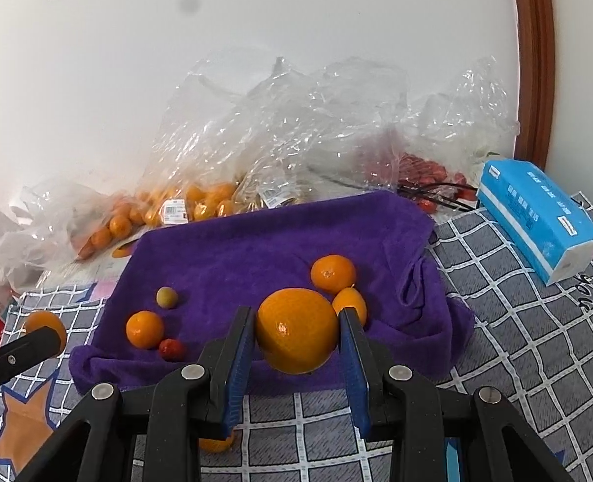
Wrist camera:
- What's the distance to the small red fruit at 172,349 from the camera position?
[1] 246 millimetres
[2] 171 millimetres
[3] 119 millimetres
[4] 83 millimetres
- 1
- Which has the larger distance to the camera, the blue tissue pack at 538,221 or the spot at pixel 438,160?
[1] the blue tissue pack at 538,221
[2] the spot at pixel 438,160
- 2
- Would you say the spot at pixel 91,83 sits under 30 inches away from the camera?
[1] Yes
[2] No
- 1
